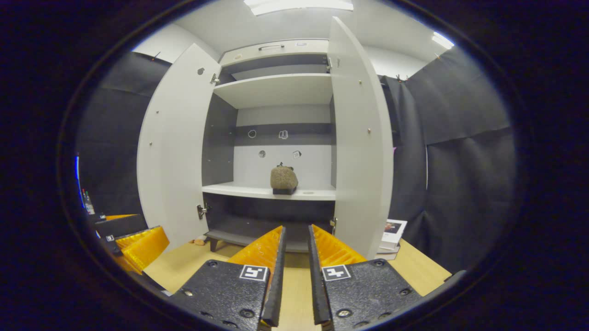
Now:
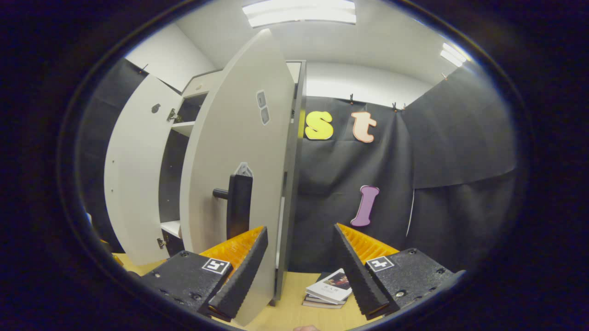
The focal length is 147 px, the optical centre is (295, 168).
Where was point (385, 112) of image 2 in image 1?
[391, 82]
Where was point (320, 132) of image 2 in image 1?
hidden
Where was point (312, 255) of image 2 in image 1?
hidden
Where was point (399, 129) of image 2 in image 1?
[405, 96]
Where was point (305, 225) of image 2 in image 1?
hidden
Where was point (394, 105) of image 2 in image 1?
[398, 77]
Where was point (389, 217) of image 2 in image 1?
[408, 170]
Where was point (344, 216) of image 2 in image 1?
hidden
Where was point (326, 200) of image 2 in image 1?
hidden
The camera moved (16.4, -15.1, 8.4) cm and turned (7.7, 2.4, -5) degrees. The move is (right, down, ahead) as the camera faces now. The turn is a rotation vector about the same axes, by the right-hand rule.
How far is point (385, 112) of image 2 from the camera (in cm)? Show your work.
In image 1: (391, 82)
Lens distortion: too large to triangulate
Depth ≈ 86.6 cm
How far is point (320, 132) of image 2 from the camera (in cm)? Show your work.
In image 1: hidden, so can't triangulate
Depth ≈ 87.0 cm
